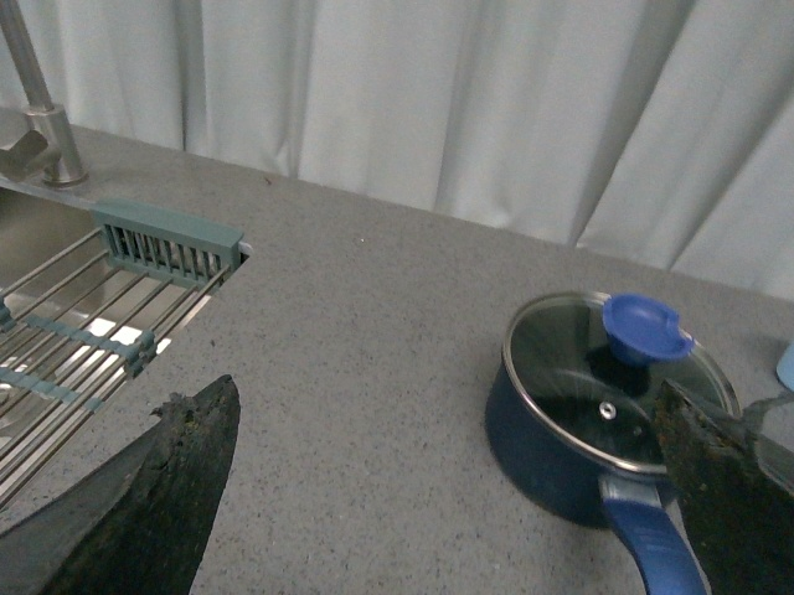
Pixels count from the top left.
**Question:** How much more must the gripper move forward for its fingers to be level with the pot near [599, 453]?
**Answer:** about 13.4 centimetres

**Question:** In the gripper's frame, what is the left/right and up/down move toward the pot?
**Answer:** 11.2 centimetres right, then 15.9 centimetres down

